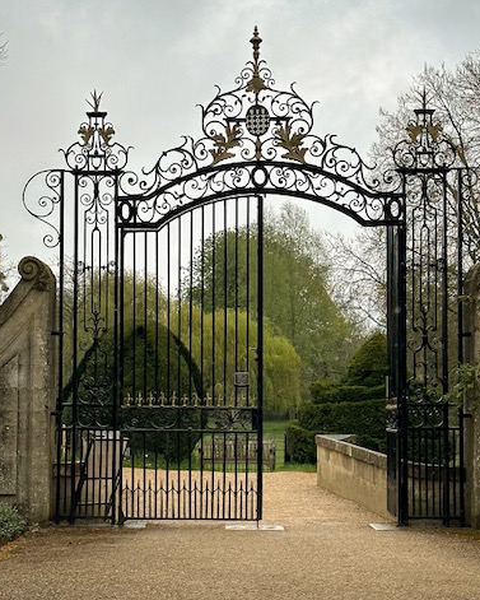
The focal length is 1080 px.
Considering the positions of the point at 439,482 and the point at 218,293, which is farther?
the point at 218,293

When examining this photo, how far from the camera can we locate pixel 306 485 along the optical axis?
16.9 m

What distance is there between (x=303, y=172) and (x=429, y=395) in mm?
2529

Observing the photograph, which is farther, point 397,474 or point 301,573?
point 397,474

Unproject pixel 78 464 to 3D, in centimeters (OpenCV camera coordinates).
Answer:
(-160, 162, 1082)

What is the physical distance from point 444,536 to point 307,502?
4527 mm

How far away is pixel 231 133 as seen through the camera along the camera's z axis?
35.0ft

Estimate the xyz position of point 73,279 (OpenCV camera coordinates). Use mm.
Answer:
(-1627, -200, 10610)

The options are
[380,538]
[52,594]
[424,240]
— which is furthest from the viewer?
[424,240]

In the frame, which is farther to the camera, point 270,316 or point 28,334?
point 270,316

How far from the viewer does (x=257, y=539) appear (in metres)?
9.70

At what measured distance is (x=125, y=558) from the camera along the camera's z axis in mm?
8566

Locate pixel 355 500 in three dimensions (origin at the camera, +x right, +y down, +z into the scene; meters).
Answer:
(1.49, 2.57, 13.94)

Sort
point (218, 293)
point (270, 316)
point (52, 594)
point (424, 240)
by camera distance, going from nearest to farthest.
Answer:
point (52, 594), point (424, 240), point (218, 293), point (270, 316)

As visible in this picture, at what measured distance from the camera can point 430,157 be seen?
35.7 feet

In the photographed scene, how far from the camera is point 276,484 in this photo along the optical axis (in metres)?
17.1

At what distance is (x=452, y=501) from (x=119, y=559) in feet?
12.4

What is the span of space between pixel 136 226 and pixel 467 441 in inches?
152

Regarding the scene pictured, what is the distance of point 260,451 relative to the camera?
1027cm

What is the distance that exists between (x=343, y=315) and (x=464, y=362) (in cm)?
2430

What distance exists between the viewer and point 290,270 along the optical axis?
34.7 meters

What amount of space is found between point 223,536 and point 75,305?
2505mm

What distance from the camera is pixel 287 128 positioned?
10697 millimetres
